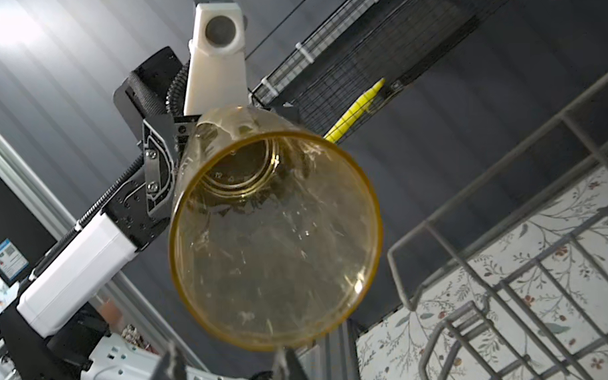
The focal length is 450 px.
**How far back from the lens is pixel [77, 279] (mm)? Leave out the unit.**
464

**Find the real distance, not the image one, between pixel [175, 45] and pixel [356, 55]. Report lengths in mm. Leave out the unit.**
291

**Determine whether pixel [365, 277] is positioned at a distance of less than 430 mm from the camera. Return a boolean.**
true

**camera to pixel [356, 55] distance pls
Report lengths in mm. Leave out the unit.**
679

